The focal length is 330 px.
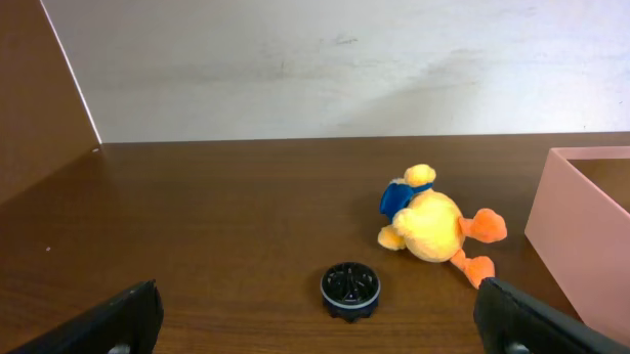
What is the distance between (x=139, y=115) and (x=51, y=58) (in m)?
0.162

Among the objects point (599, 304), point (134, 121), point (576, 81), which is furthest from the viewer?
point (134, 121)

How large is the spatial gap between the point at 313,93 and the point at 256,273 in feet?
1.172

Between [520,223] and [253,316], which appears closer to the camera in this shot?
[253,316]

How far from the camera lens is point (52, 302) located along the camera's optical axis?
1.073 ft

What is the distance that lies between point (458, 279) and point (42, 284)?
424mm

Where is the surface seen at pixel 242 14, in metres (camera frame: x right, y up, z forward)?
(-0.118, 0.263, 0.540)

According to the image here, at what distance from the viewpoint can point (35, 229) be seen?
17.33 inches

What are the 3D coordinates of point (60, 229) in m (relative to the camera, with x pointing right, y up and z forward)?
(-0.332, -0.069, 0.435)

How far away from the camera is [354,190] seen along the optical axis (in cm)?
46.1

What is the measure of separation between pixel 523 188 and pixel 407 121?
0.230 metres

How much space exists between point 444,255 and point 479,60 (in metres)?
0.372

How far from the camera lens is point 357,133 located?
62.0cm

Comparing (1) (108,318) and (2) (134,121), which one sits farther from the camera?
(2) (134,121)

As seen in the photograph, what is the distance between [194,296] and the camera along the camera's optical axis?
32.0 cm

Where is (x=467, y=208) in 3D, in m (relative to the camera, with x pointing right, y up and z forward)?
(0.189, -0.039, 0.407)

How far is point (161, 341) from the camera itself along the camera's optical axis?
0.916 feet

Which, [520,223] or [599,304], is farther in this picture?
[520,223]

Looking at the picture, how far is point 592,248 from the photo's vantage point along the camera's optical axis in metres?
0.255

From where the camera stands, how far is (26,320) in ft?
1.020

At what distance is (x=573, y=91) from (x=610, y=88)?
53mm

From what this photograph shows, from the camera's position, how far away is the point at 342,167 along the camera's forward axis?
0.524m

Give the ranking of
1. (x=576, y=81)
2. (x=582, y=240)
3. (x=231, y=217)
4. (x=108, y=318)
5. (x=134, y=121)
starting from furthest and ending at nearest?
(x=134, y=121), (x=576, y=81), (x=231, y=217), (x=582, y=240), (x=108, y=318)
